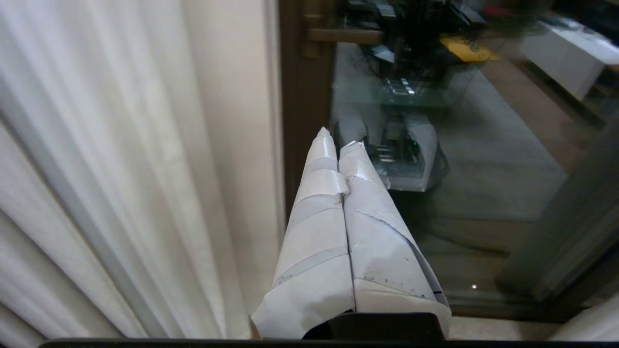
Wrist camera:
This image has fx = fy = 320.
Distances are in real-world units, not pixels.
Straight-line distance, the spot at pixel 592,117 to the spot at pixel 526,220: 30.4 cm.
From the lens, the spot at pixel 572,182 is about 71.5 cm away.
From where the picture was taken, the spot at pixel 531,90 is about 60.2 cm away.
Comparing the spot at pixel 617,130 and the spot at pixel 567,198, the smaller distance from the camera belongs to the spot at pixel 617,130.
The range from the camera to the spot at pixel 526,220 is 81.9 cm.
